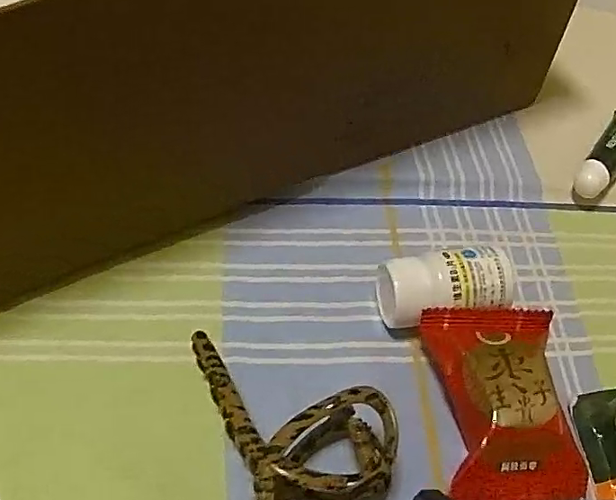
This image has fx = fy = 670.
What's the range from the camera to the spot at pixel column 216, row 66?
201 millimetres or so.
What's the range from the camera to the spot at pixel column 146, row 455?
205 millimetres or so.
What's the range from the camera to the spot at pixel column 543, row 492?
199 millimetres or so.
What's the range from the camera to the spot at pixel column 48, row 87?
171 millimetres or so.
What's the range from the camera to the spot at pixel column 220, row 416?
216 millimetres or so.
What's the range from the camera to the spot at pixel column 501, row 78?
295 millimetres or so.
